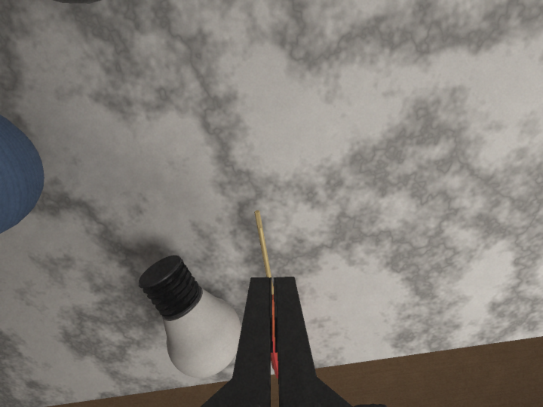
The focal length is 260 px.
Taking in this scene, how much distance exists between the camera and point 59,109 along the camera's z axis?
0.132 m

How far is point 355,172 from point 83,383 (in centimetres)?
28.2

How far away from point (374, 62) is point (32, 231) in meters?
0.219

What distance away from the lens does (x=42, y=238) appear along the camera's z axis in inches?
6.45

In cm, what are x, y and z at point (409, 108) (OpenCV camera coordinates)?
(6.9, -4.7, 12.9)

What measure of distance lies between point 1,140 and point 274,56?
122 mm

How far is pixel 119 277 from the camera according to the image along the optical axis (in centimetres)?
17.5

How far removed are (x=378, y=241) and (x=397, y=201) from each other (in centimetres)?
2.8

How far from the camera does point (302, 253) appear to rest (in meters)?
0.165

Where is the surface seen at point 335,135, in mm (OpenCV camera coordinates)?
(33, -36, 135)

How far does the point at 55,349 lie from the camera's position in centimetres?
20.5

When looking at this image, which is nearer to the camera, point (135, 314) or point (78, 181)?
point (78, 181)

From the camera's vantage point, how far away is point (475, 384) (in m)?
1.279

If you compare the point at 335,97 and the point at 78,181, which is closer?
the point at 335,97

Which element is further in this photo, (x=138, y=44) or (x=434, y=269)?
(x=434, y=269)

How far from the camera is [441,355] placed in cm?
120.1

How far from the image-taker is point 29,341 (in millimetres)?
202
